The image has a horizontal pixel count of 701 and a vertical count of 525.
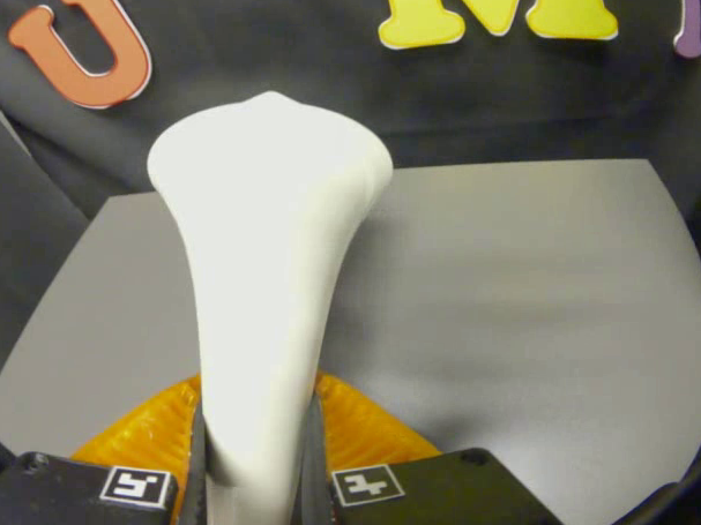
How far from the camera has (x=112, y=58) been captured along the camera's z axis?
1.351ft

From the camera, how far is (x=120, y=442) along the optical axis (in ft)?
0.256

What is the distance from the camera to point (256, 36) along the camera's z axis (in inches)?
16.28

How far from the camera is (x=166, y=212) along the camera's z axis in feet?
0.998

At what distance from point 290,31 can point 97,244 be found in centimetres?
40.0

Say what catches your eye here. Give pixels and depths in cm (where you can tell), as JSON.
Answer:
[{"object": "grey garment", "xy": [529, 314], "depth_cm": 19.2}, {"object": "white garment steamer", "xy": [265, 267]}]

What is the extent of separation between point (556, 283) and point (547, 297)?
0.041ft

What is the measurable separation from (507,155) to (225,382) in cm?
59.4

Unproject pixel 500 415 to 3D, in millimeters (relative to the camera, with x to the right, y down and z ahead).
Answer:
(79, 86, 158)

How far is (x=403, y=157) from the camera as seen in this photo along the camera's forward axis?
58.9 centimetres

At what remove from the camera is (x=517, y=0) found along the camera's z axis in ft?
1.059

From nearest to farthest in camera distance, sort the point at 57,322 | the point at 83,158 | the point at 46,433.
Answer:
the point at 46,433 < the point at 57,322 < the point at 83,158

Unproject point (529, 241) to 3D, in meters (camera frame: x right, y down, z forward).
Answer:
(0.119, -0.012, 0.225)

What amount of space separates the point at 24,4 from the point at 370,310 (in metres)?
0.712

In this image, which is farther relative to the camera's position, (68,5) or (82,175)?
(82,175)

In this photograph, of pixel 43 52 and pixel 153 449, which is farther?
pixel 43 52

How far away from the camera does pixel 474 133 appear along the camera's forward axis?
1.750 feet

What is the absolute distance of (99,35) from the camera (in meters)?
0.367
